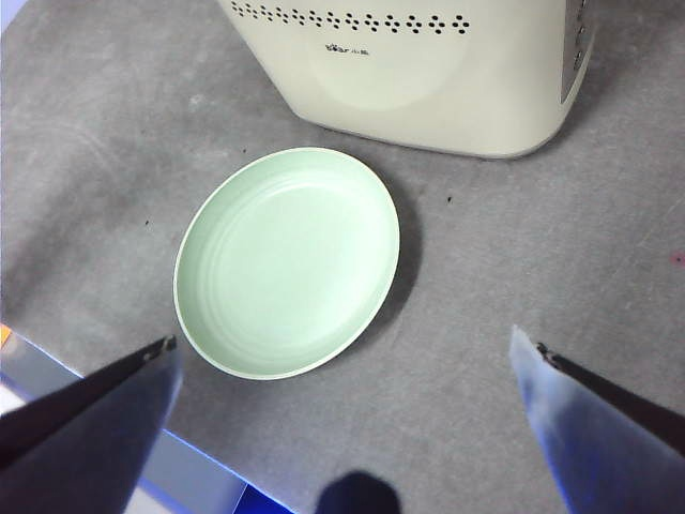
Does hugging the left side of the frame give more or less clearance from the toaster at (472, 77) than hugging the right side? more
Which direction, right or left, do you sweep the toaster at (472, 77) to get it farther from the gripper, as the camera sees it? right
